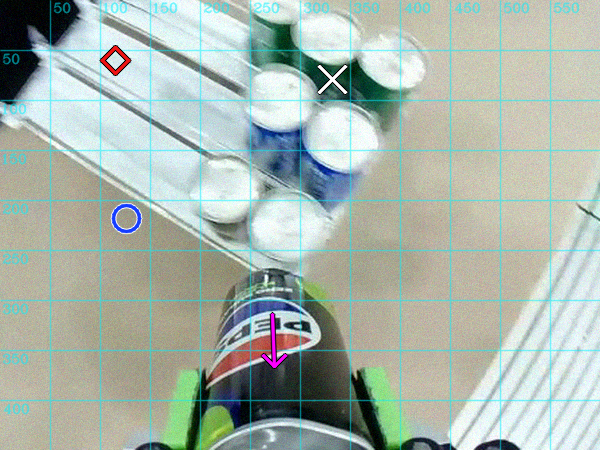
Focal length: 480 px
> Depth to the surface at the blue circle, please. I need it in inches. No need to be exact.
18 inches.
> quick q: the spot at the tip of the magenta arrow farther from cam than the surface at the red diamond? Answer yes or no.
No.
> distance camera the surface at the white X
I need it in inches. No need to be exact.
14 inches.
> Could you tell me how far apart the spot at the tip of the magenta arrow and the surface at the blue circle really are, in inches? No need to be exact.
15 inches.
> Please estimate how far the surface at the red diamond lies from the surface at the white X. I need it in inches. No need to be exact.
10 inches.
